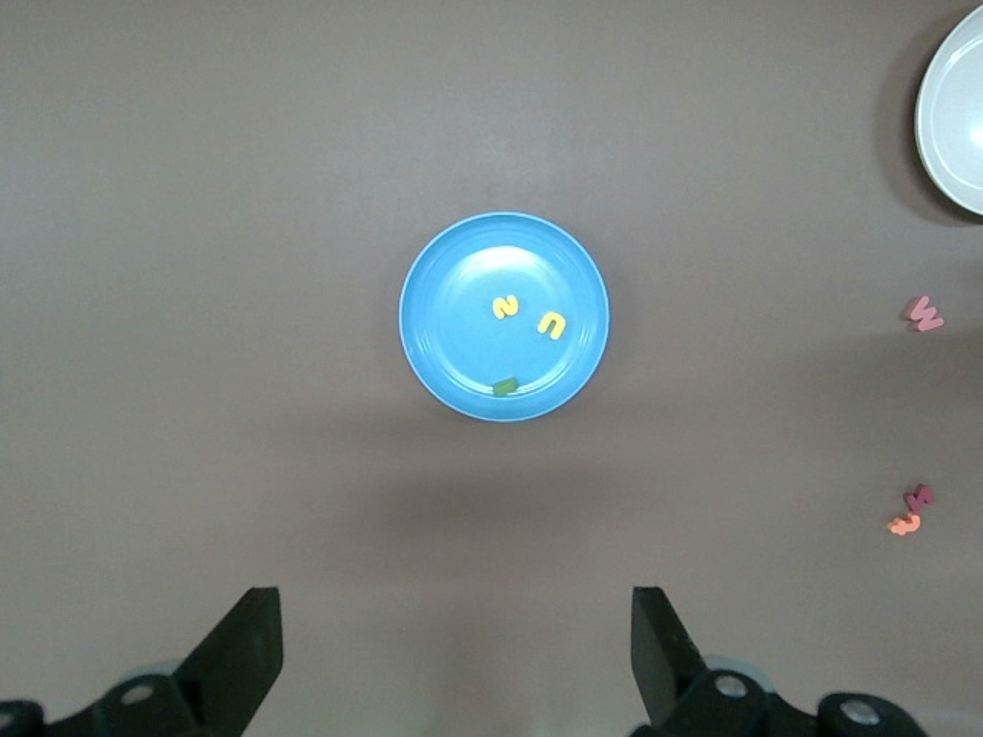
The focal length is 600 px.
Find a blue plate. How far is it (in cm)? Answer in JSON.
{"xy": [463, 329], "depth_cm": 57.8}
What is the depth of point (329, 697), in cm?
65.8
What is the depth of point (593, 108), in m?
0.550
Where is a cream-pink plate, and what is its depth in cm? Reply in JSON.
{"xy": [956, 108], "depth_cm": 54.9}
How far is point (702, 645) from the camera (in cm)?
65.1
